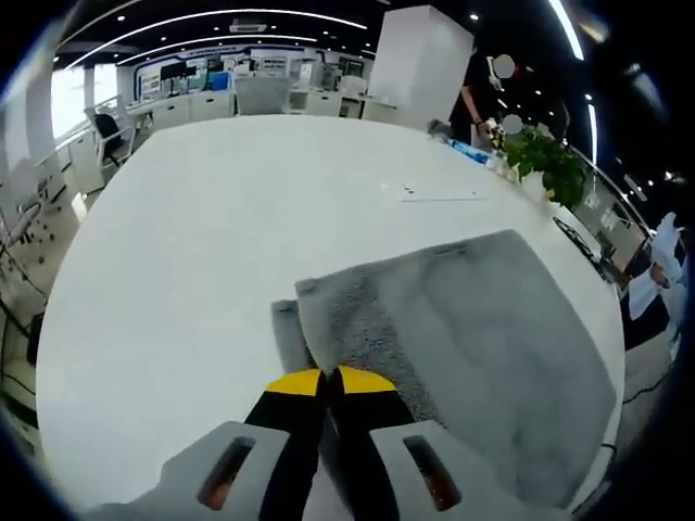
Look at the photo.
The depth at the point at 523,199 is 22 in.
The depth at the point at 299,91 is 76 in.
The depth at the point at 182,430 is 3 in.
The depth at the point at 426,225 is 11 in.
The depth at the point at 172,241 is 7 in.
The depth at the point at 148,321 is 5 in.
The point at 466,185 has a depth from the camera of 18 in.
Between the point at 148,321 and the point at 523,199, the distance is 36 in.
